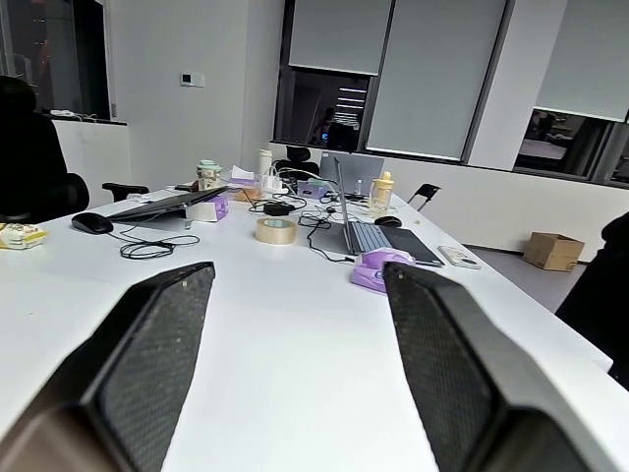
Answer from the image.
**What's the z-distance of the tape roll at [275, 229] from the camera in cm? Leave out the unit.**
76.5

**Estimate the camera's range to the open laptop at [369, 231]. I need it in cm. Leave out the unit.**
95.1

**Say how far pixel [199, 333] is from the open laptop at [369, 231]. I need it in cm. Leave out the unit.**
89.7

